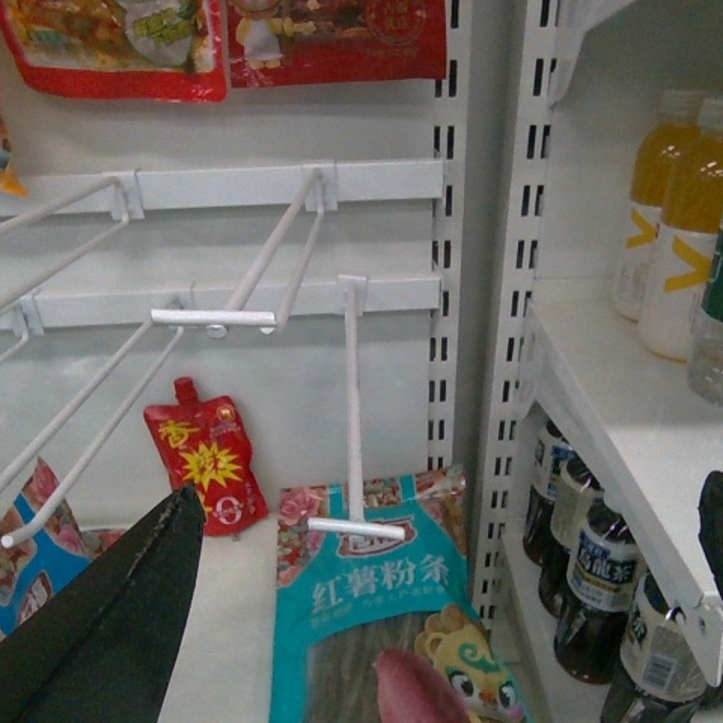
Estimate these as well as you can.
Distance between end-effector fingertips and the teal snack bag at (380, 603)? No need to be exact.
Roughly 44 cm.
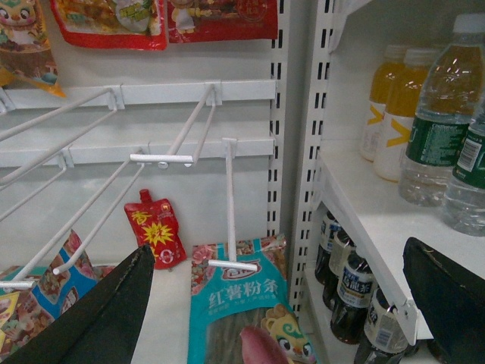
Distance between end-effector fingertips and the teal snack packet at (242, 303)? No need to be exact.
Roughly 44 cm.
